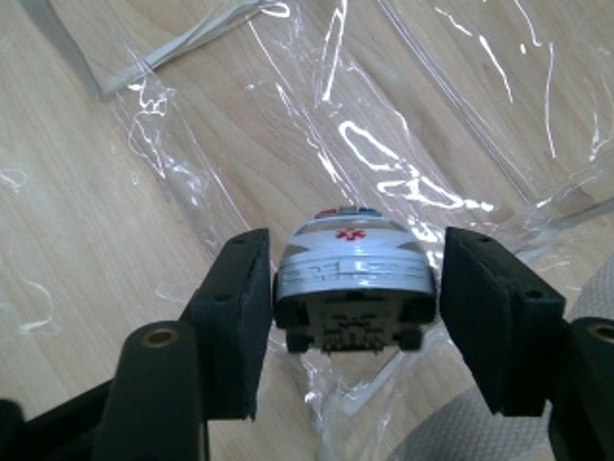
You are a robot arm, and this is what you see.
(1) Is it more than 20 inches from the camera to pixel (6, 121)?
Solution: No.
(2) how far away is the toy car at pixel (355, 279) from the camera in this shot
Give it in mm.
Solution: 89 millimeters.
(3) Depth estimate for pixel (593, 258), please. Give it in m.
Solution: 0.273 meters.
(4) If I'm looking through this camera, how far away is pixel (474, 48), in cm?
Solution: 29.0 centimeters.
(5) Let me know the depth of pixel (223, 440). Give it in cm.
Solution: 23.4 centimeters.
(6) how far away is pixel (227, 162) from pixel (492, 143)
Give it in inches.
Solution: 7.0 inches.
